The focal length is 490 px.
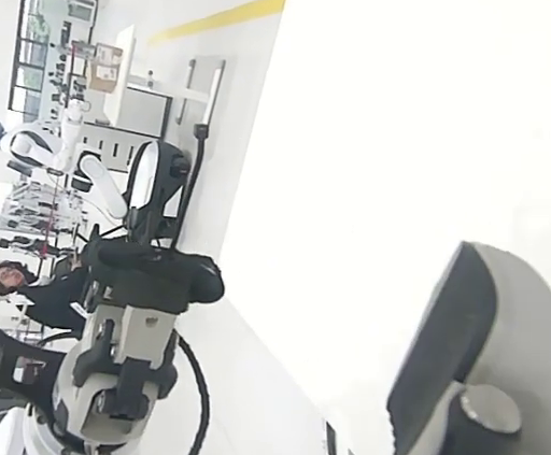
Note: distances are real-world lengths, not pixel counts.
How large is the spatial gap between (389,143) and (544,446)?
1.330 feet

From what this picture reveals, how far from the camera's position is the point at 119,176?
393.0cm

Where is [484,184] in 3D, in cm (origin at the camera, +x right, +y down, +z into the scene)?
(14.1, -3.0, 37.0)

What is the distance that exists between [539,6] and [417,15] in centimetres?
12.4

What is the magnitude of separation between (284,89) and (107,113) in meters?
2.64

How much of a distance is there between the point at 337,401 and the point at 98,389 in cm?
30.4

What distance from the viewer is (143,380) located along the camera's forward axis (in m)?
0.21

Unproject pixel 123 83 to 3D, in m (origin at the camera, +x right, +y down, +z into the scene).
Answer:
(-0.962, -0.885, 2.851)

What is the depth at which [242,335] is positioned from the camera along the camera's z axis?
2.27 m

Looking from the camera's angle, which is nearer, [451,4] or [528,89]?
[528,89]

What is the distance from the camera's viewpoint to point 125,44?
2.87m

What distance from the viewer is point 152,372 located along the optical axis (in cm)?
21.4

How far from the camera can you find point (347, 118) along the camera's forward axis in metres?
0.53

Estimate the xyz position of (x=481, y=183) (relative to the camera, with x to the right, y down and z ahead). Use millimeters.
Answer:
(140, -30, 372)

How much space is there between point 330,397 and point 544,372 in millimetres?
416

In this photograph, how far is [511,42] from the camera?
373mm

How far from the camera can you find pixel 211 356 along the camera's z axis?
2.52 metres

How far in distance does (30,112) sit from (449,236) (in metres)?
7.42

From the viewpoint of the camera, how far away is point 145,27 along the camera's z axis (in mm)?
5357
